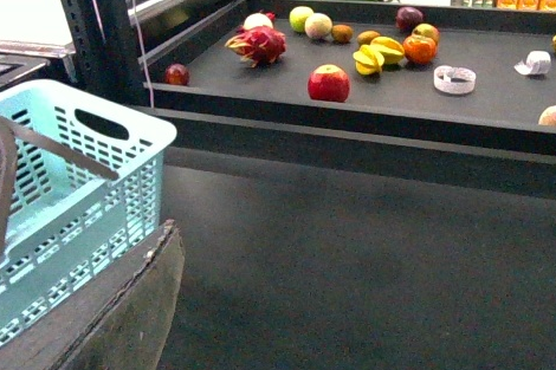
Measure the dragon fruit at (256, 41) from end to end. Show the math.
Actual size ≈ 11.4 cm
Edge pixels: (243, 32), (277, 57)
Size in the image = √((277 - 243)² + (57 - 32)²) = 42 px
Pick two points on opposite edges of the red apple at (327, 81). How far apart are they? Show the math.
Actual size ≈ 9.2 cm
Edge pixels: (309, 80), (349, 84)
Size in the image = √((349 - 309)² + (84 - 80)²) = 40 px
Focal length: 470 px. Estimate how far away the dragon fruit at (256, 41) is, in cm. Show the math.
Distance = focal length × actual size / size in the image = 470 × 11.4 / 42 = 127.6 cm
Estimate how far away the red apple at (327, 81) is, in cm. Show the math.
Distance = focal length × actual size / size in the image = 470 × 9.2 / 40 = 108.1 cm
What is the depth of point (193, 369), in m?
0.526
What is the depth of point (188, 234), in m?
0.704
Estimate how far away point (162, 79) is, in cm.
119.4
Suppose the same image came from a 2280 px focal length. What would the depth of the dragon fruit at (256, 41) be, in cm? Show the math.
Distance = focal length × actual size / size in the image = 2280 × 11.4 / 42 = 618.9 cm
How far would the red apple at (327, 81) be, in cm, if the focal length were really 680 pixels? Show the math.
Distance = focal length × actual size / size in the image = 680 × 9.2 / 40 = 156.4 cm
